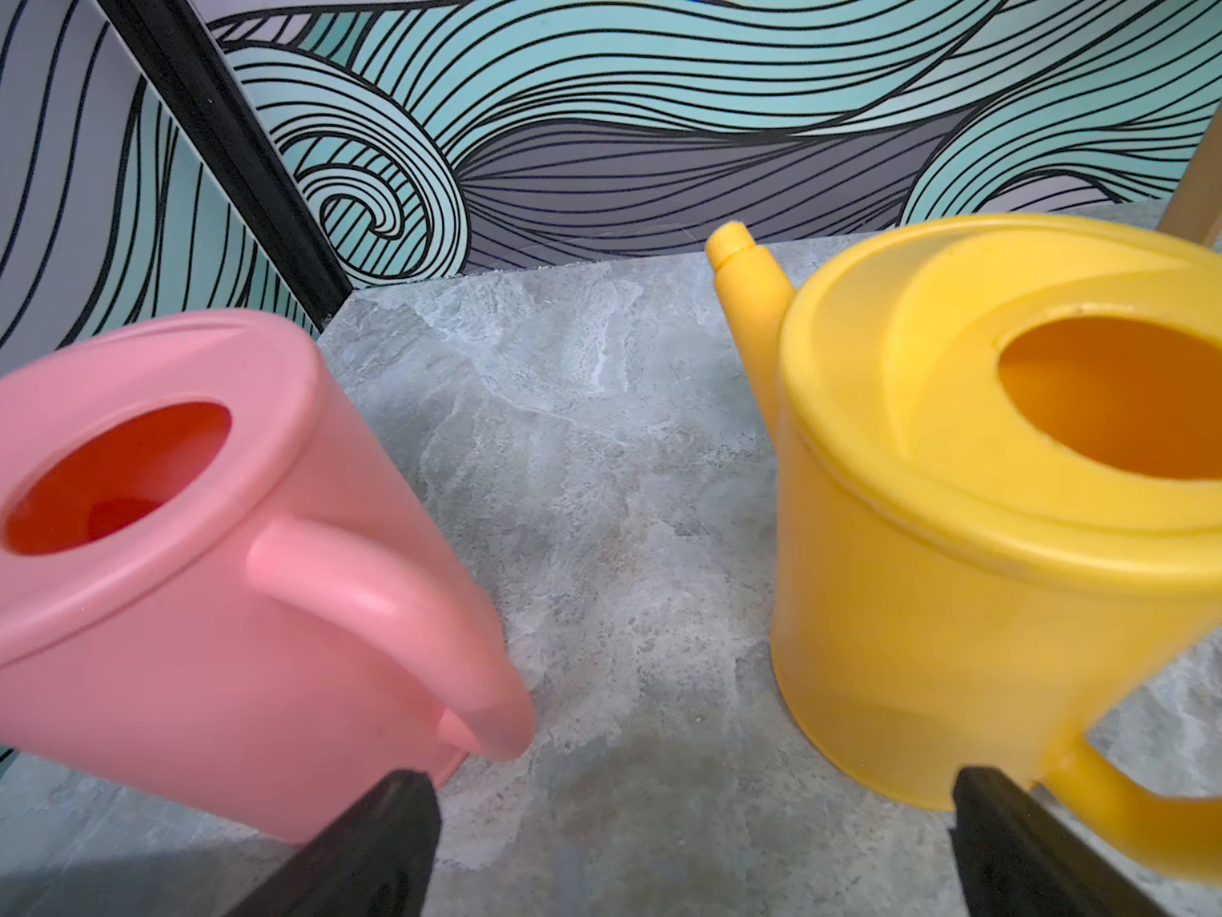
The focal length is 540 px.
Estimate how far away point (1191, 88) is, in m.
0.34
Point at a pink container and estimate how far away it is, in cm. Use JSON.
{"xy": [217, 625], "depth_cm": 9.9}
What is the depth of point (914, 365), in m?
0.09
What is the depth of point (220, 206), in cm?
35.0
